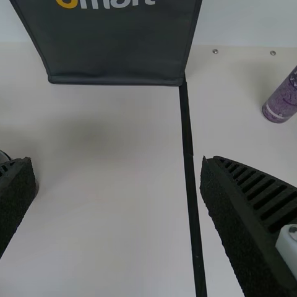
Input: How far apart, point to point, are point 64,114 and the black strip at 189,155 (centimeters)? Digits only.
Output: 26.7
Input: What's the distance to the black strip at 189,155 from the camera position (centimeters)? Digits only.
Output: 47.3
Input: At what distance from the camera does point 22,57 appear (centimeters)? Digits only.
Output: 55.1
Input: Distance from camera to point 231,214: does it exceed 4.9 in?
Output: No.
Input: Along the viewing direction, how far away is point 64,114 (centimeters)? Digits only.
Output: 49.4
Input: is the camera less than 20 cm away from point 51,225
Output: No.
